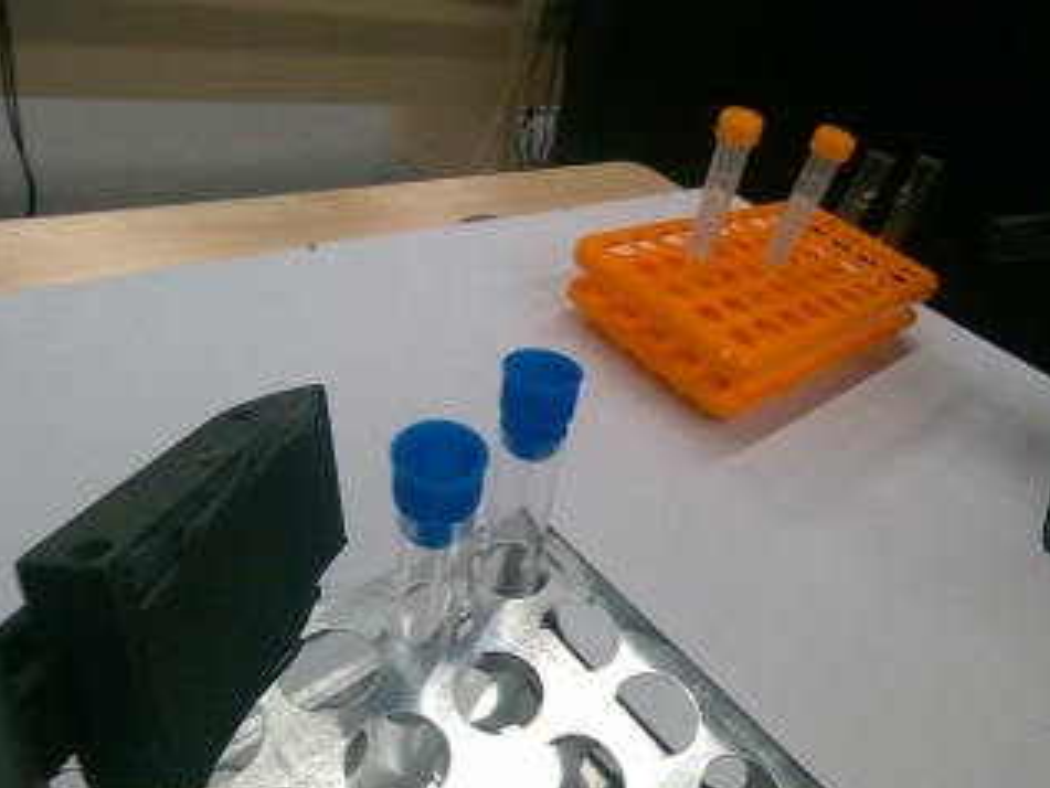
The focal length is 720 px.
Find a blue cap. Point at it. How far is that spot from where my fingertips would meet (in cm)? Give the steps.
Where the fingertips would meet: at (679, 409), depth ≈ 11.2 cm
Blue cap: at (438, 448), depth ≈ 12.6 cm
Ahead = object depth - fingertip depth = 12.6 - 11.2 = 1.4 cm
Right of the fingertips ≈ -4.1 cm
Down from the fingertips ≈ 0.7 cm
Straight-line distance = sqrt(ahead^2 + right^2 + down^2) = sqrt(1.4^2 + (-4.1)^2 + 0.7^2) = 4.4 cm
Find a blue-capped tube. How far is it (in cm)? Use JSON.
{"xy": [541, 372], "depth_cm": 14.7}
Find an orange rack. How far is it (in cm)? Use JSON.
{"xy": [736, 322], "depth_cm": 36.0}
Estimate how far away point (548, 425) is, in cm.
14.7
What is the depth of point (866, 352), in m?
0.480
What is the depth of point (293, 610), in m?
0.080
